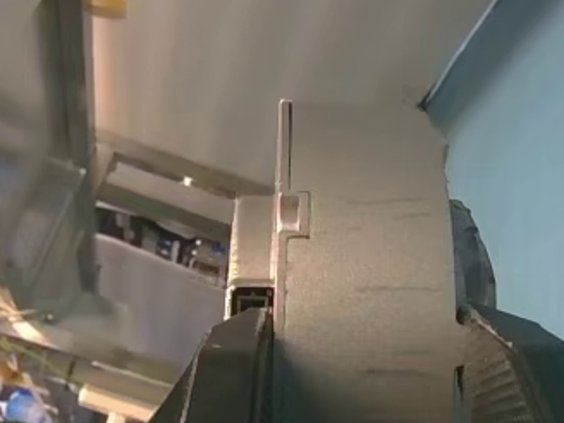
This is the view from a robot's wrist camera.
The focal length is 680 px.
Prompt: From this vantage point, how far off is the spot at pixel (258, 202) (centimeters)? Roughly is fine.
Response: 12cm

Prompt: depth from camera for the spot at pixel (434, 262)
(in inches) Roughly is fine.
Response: 4in

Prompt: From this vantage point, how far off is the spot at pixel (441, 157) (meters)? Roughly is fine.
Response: 0.11m

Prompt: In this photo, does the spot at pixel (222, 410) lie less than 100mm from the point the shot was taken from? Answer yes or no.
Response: yes

